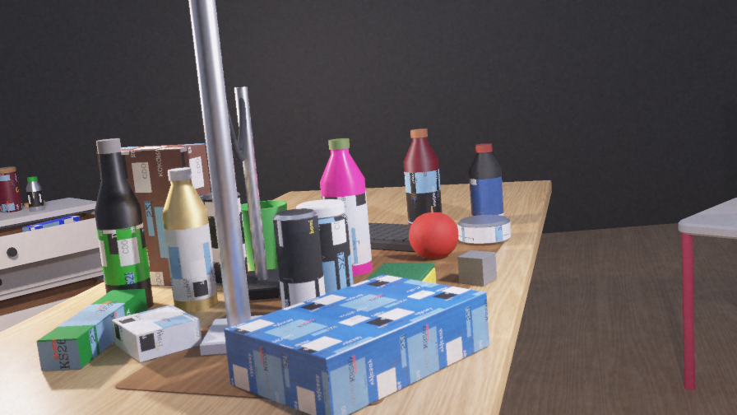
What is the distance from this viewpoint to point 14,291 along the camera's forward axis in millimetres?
2451

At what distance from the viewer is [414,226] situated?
3.988 ft

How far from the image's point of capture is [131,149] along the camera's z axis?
121.7 centimetres

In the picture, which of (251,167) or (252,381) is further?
(251,167)

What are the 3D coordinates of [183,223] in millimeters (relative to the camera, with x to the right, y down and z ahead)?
(-239, 21, 1044)

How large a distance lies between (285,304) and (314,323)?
0.189 meters

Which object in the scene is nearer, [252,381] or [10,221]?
[252,381]

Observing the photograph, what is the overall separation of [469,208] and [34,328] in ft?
2.862

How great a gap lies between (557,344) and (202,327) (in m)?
1.825

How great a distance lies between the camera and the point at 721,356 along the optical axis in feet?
7.853

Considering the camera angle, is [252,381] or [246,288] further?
[246,288]

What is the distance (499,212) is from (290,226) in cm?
59.9

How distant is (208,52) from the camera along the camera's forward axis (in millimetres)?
859

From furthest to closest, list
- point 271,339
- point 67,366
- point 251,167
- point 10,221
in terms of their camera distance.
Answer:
point 10,221 > point 251,167 > point 67,366 > point 271,339

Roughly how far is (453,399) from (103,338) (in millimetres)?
440

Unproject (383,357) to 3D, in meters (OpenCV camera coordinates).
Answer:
(0.014, 0.136, 0.730)

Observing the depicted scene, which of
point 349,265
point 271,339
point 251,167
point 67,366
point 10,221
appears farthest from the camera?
point 10,221

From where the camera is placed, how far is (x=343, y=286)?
1.014 metres

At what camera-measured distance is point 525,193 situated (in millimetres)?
1741

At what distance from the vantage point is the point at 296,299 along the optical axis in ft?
3.118

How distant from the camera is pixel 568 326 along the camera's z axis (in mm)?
2763

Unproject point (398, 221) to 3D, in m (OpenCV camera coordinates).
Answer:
(0.058, 0.028, 1.552)

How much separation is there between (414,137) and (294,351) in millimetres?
774
